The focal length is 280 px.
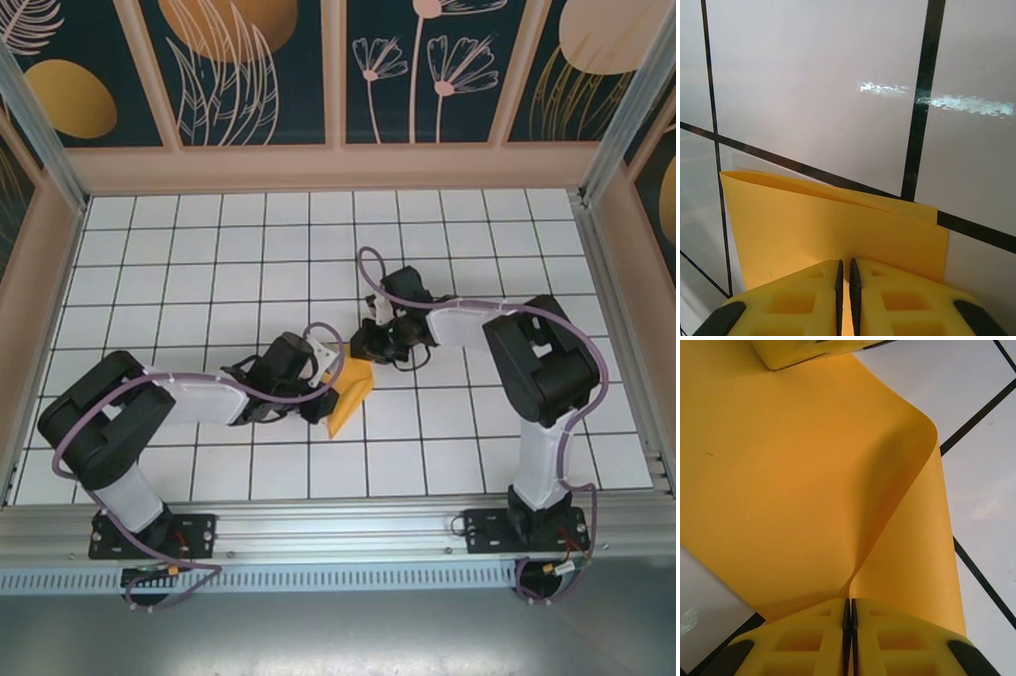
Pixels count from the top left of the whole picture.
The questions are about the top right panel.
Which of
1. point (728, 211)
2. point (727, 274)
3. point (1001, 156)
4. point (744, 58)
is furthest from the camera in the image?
point (727, 274)

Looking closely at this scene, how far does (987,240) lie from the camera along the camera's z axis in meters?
0.065

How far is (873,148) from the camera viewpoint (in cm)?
7.8

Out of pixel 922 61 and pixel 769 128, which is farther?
pixel 769 128

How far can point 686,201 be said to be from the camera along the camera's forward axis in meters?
0.172

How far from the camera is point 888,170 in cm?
7.7

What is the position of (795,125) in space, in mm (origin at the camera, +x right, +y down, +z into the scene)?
(-18, -15, 95)

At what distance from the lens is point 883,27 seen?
0.225ft

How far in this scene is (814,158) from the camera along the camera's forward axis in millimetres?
94

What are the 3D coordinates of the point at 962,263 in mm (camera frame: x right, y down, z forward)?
(29, 24, 70)

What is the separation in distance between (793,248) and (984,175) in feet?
0.250

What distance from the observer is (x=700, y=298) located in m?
0.198

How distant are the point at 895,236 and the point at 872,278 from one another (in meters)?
0.014

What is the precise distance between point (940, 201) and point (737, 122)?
0.090 m

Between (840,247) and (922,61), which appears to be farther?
(840,247)

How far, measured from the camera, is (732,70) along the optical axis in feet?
0.363

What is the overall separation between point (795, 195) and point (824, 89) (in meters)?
0.039
